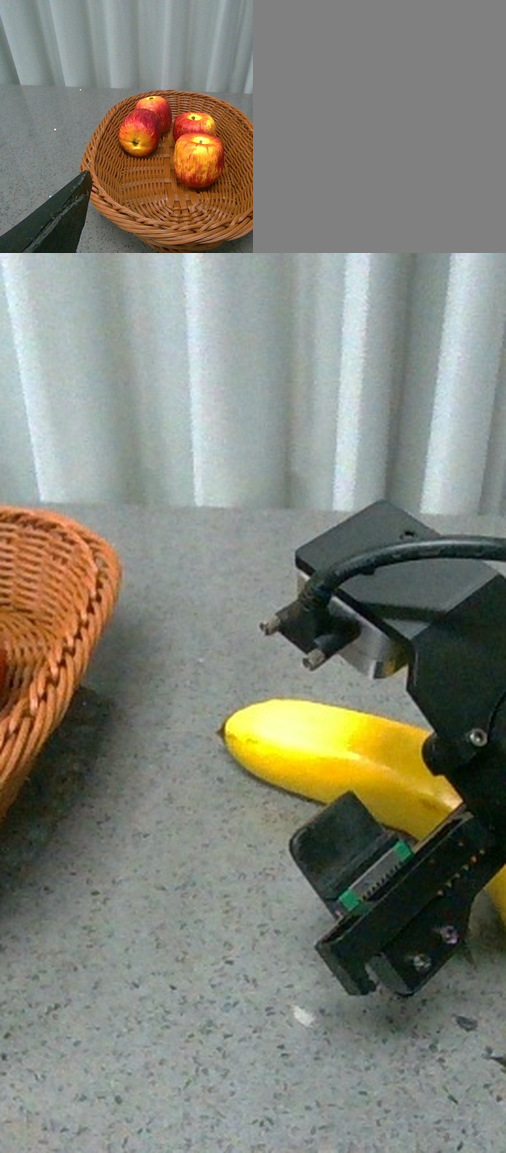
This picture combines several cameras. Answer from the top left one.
For alignment with the apples at pixel column 198, row 158, the direction of travel is right.
From the lens, the apples at pixel column 198, row 158 is about 25.0 centimetres away.
